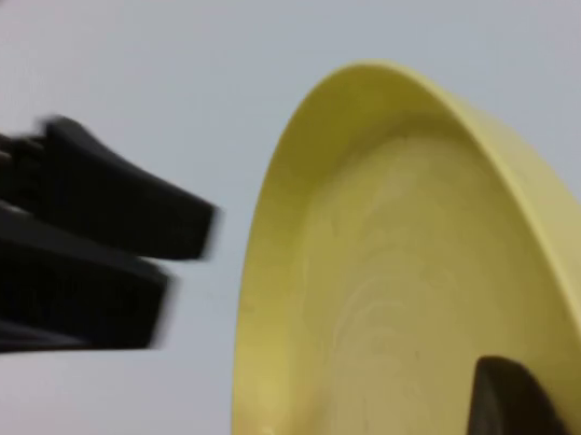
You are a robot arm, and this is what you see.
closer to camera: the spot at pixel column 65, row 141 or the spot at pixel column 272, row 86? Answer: spot at pixel column 65, row 141
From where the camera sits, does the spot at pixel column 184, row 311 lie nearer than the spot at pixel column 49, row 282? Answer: nope
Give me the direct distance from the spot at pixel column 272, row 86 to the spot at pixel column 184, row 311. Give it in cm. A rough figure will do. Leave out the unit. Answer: 24
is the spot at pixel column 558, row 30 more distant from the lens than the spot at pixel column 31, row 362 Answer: nope
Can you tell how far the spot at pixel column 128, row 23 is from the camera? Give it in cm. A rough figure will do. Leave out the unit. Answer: 61
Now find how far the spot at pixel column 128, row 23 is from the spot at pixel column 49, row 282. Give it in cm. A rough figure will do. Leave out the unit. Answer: 51
